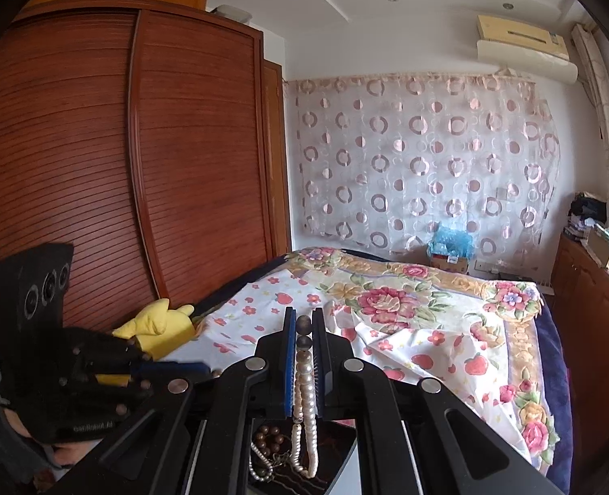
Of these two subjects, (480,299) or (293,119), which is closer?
(480,299)

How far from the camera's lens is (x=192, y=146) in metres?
0.903

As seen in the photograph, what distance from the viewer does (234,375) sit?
70 mm

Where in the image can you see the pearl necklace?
[305,390]

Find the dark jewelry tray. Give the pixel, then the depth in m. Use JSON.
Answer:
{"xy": [341, 450], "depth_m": 0.237}

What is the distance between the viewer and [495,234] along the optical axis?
1482 millimetres

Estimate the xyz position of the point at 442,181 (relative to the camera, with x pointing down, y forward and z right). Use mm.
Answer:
(-510, 1638, 1048)

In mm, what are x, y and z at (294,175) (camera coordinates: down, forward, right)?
(-686, 2297, -95)

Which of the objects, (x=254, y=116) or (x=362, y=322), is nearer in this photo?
(x=362, y=322)

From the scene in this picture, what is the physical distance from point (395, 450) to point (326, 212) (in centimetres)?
225.3

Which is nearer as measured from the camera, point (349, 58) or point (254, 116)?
point (254, 116)

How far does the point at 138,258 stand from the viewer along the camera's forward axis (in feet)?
2.662

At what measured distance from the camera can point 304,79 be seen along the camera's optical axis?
6.278 ft

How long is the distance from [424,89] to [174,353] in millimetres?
2098

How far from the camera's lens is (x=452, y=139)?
4.842 feet

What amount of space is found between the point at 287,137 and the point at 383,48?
123.0cm

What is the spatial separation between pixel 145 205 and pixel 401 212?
5.806 feet

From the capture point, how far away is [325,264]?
4.518 feet

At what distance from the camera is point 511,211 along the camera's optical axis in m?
1.354

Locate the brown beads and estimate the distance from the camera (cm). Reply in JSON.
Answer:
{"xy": [268, 436], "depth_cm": 25.8}
